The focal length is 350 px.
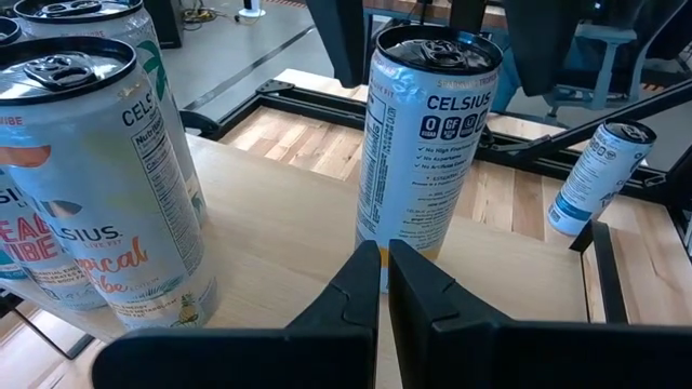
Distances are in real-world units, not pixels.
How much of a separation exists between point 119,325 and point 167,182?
4.60 inches

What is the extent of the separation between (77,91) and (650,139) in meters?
0.51

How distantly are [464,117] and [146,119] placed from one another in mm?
127

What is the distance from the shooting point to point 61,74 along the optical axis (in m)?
0.12

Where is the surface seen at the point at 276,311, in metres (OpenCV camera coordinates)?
(-0.046, 0.073, 0.223)

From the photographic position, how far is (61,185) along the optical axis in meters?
0.12

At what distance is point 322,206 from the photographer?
0.30m

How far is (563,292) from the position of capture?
9.63 inches

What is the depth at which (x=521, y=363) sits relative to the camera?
3.6 cm

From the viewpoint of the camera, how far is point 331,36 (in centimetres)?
11.1

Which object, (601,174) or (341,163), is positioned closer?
(601,174)

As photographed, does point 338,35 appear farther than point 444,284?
Yes

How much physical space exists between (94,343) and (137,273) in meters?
0.27

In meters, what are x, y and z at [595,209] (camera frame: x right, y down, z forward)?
(0.317, 0.015, 0.445)

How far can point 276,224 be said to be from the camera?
11.01 inches

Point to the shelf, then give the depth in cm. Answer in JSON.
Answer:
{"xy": [271, 217], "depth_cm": 28.4}

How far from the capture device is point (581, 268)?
0.855 ft

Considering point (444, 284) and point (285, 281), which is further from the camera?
point (285, 281)
